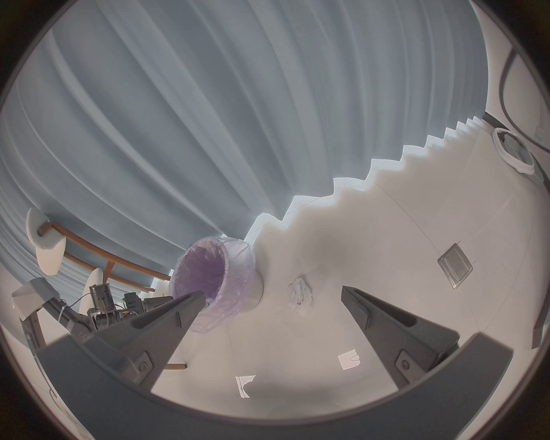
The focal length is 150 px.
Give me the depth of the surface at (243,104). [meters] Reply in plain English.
The depth is 0.326 m.
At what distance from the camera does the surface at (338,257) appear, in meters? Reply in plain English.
I'd say 0.481 m.
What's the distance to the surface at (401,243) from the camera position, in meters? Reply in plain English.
Looks like 0.406 m.
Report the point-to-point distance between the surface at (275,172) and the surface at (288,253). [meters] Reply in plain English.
0.307 m or so.
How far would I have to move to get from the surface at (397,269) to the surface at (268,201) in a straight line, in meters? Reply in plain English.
Roughly 0.499 m in a straight line.
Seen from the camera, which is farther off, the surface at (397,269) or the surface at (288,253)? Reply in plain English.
The surface at (288,253), I'd say.
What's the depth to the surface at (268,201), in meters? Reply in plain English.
Its depth is about 0.543 m.
